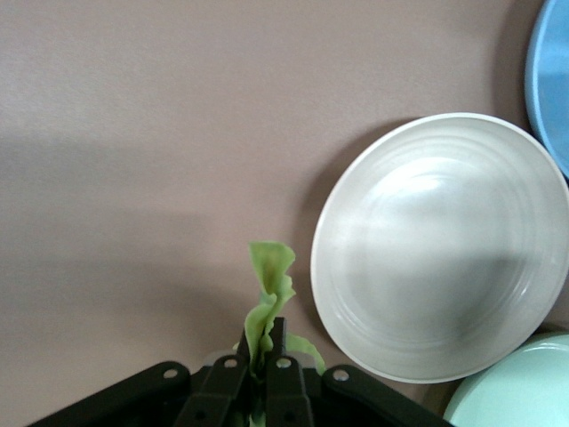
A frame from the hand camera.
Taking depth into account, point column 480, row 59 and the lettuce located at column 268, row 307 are 9.0 inches apart.
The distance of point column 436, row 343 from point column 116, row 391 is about 9.3 inches.
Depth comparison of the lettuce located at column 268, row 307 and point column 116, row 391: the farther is the lettuce located at column 268, row 307.
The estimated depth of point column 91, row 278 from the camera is 9.2 inches.
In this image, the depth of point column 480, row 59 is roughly 9.4 inches.
